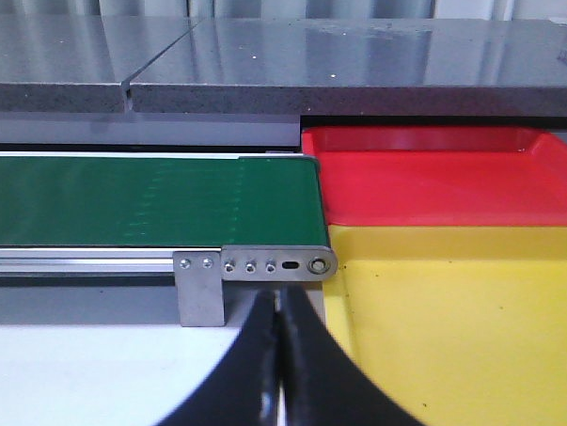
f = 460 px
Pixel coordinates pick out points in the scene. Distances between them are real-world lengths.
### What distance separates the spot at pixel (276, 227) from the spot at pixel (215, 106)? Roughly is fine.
30 centimetres

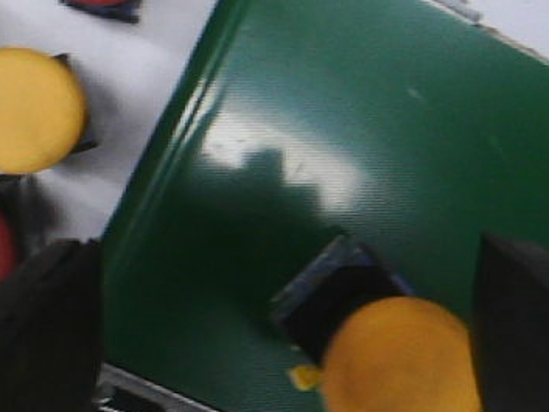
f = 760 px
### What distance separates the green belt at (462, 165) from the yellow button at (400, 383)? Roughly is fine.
10 centimetres

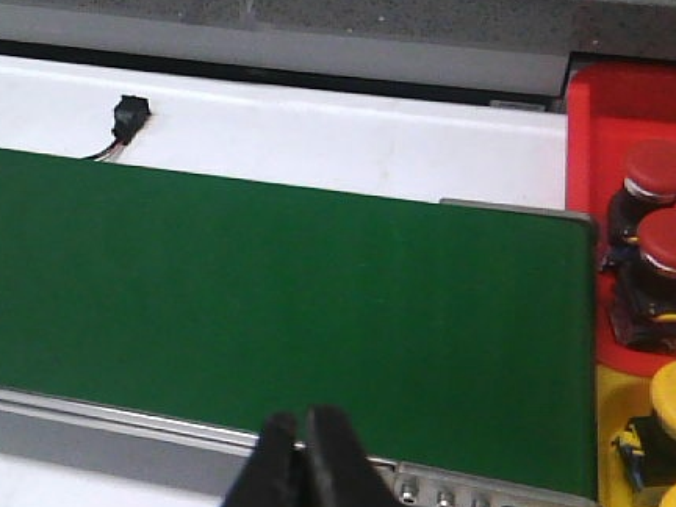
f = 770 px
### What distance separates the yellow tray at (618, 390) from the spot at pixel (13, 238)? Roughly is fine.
31 centimetres

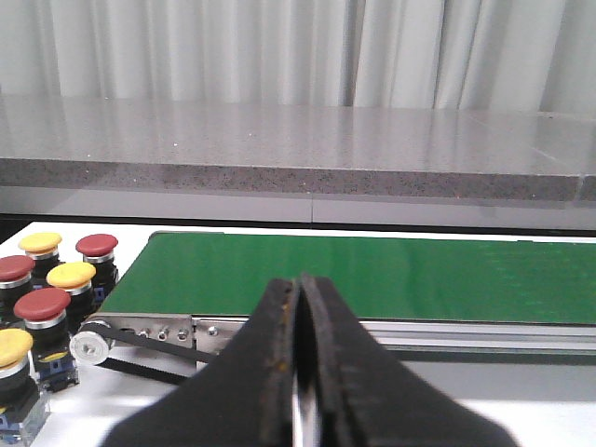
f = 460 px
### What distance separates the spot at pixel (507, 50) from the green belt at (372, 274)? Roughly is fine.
100 centimetres

